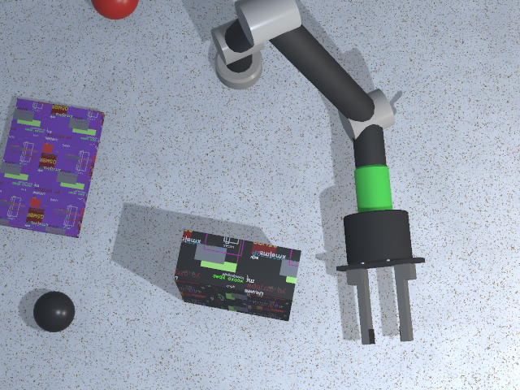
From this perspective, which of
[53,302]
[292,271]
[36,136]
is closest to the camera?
[292,271]

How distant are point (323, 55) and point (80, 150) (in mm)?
446

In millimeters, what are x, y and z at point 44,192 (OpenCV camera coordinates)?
(-309, -4, 1523)

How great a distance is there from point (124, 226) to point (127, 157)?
10.3cm

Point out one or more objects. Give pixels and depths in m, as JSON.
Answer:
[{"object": "ball", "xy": [54, 311], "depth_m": 1.440}]

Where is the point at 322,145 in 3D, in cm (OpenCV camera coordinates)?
(9.1, -7.2, 155.8)

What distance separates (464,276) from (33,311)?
603 millimetres

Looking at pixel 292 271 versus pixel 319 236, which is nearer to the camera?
pixel 292 271

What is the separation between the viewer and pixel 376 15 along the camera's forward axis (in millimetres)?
1609

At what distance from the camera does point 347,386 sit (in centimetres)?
147.0

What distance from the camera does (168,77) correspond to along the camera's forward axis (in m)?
1.584

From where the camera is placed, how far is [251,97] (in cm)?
157.7

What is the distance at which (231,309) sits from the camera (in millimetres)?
1488

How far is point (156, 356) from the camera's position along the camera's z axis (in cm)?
148.1

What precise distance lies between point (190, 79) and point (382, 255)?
43.4cm

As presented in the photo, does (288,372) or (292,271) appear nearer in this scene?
(292,271)

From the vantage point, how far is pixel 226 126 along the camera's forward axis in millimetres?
1565

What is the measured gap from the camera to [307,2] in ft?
5.298
